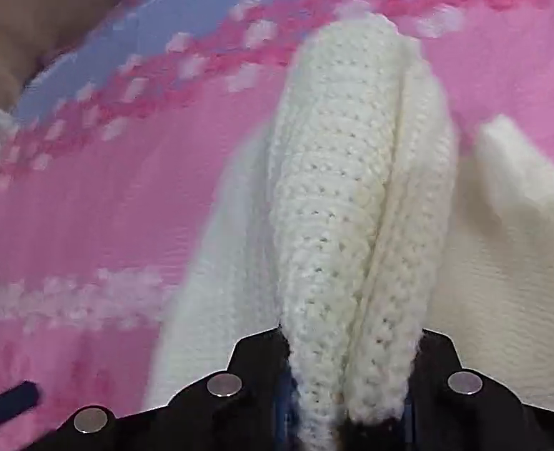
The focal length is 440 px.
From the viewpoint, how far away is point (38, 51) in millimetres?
810

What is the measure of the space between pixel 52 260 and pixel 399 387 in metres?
0.505

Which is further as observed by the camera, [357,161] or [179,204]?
[179,204]

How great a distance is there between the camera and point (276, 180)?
11.8 cm

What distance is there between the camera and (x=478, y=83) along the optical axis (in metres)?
0.273

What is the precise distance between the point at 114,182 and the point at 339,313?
0.424 m

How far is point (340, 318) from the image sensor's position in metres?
0.096

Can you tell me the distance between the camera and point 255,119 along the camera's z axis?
1.242 ft

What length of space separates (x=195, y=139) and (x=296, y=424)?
14.09 inches

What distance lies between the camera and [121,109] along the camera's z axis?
1.711 ft

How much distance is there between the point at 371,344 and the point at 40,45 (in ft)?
3.185

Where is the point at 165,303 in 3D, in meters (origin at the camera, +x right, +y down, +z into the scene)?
(-0.095, 0.066, 0.364)

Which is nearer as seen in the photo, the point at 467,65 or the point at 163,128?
the point at 467,65

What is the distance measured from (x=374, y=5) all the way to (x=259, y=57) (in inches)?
4.83

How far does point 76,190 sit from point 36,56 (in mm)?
514

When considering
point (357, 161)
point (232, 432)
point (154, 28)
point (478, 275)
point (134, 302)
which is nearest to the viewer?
point (232, 432)

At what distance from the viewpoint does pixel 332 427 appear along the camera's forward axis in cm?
8.6

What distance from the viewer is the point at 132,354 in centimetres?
36.6

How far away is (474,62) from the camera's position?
0.280 metres

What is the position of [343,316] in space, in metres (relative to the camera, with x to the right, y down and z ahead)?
(0.014, 0.020, 0.096)

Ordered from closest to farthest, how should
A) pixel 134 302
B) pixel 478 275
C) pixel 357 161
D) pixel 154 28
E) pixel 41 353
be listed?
pixel 357 161 < pixel 478 275 < pixel 134 302 < pixel 41 353 < pixel 154 28

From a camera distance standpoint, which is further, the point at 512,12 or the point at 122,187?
the point at 122,187

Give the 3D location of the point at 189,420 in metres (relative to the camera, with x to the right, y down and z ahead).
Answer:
(-0.017, 0.035, 0.073)
